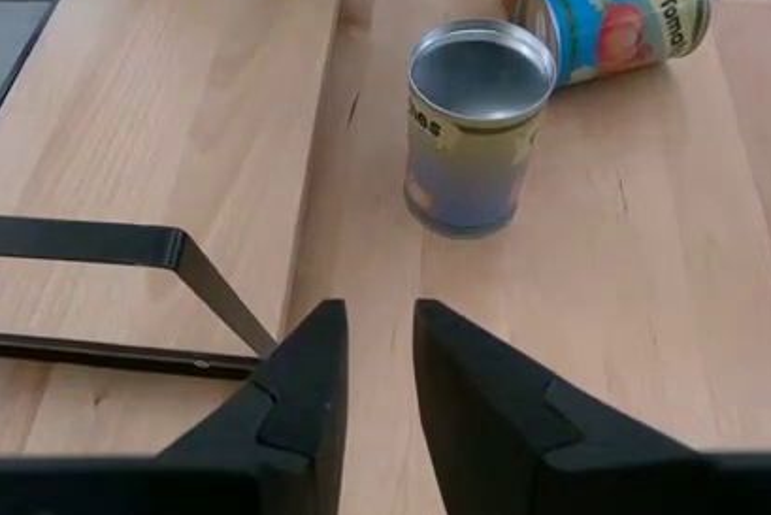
- What distance is the upright silver-topped can from the robot's fingertips?
- 0.182 metres
